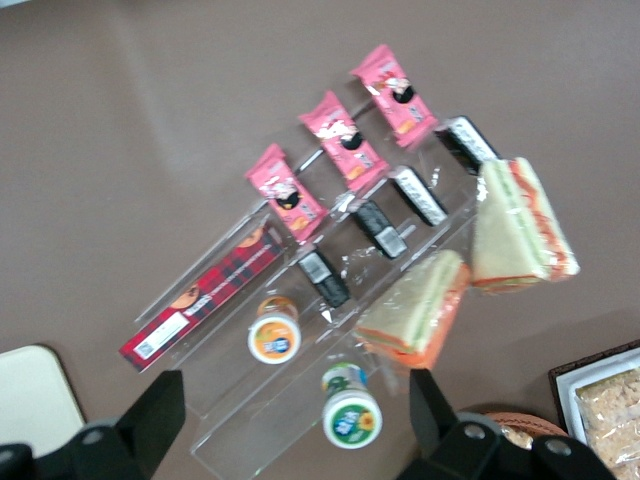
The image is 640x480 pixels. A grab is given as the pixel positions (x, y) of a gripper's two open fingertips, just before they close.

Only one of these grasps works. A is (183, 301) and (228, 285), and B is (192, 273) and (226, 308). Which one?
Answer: B

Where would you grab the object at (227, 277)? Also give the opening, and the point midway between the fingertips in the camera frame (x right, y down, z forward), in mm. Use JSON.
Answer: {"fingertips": [[189, 276], [222, 311]], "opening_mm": 63, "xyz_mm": [-153, 69, 500]}

